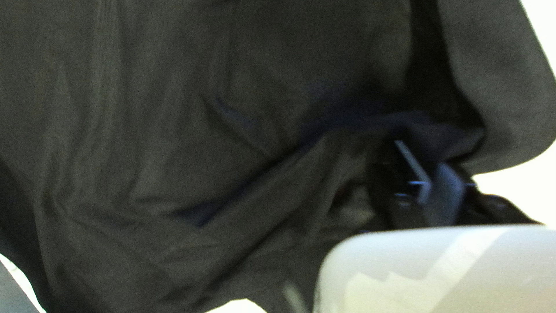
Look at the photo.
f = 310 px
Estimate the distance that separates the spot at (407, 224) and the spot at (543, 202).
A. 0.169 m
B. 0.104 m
A.
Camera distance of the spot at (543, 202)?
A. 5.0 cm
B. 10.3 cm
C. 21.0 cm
C.
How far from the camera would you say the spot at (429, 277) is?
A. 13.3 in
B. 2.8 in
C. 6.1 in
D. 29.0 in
B.
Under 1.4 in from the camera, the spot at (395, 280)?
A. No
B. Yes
A.
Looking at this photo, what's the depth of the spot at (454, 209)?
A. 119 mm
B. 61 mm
A.
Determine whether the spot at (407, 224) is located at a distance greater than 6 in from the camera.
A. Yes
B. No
B.
